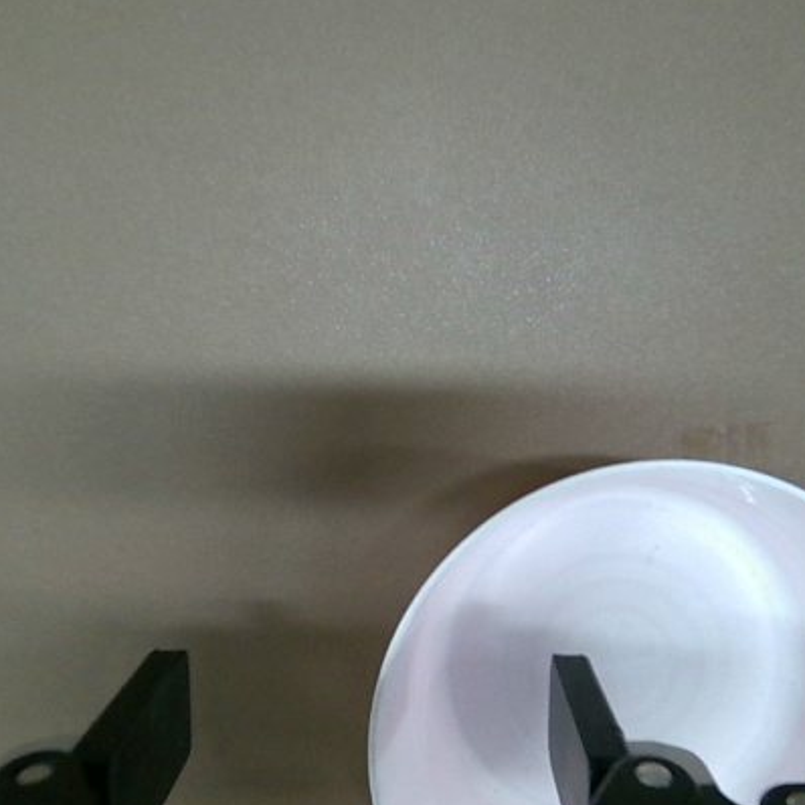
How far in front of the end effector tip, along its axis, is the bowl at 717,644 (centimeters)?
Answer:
Estimated 3.1 centimeters.
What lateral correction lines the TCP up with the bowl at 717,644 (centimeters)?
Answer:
Roughly 8.5 centimeters right.
